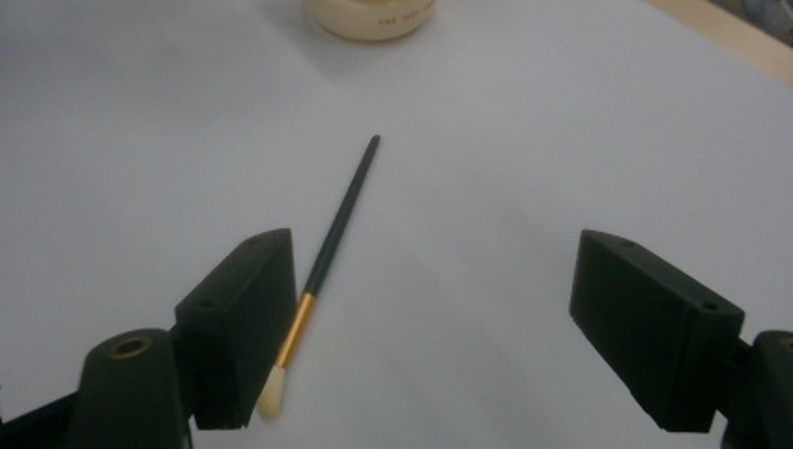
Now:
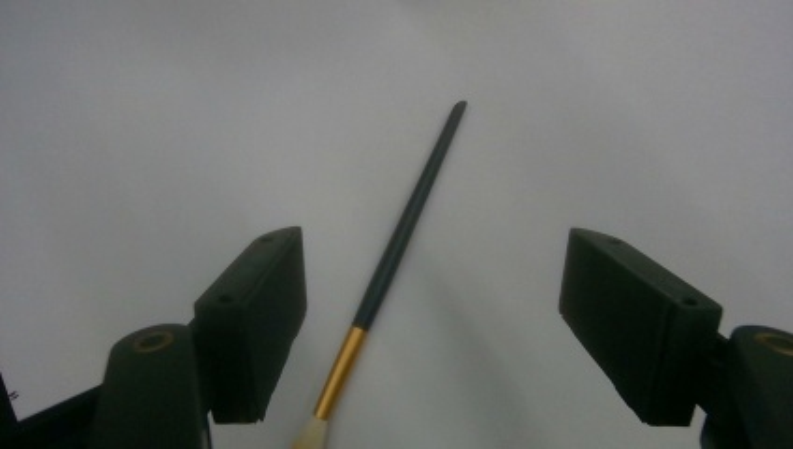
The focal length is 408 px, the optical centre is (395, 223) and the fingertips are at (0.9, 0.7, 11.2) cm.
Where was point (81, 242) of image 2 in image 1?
[70, 253]
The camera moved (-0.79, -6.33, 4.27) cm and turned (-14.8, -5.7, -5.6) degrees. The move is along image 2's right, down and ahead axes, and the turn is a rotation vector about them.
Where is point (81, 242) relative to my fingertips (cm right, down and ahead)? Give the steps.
Same point in image 1: (70, 253)
Lens distortion: small
Corrected for the turn = (70, 253) rotated by (14.8, 5.7, 5.6) degrees = (129, 120)
Shift in y = 120 − 242 = -122 px
Pixels from centre = 120 − 223 = -103 px
Depth = (focal length × move down − pixels from centre × move ahead) ÷ shift = (408 × (-6.33) − (-103) × 4.27) ÷ (-122) = (-2582.64 − (-439.81)) ÷ (-122) = -2142.83 ÷ (-122) = 17.6 cm
Right of the camera = (x − centre x) × depth ÷ focal length = (81 − 395) × 17.6 ÷ 408 = -13.5 cm
Down from the camera = (y − centre y) × depth ÷ focal length = (242 − 223) × 17.6 ÷ 408 = 0.8 cm
From the fingertips = (right, down, depth) − fingertips = (-13.5, 0.8, 17.6) − (0.9, 0.7, 11.2) = (-14.4, 0.1, 6.4) cm
Is that point where the fingertips would close? no
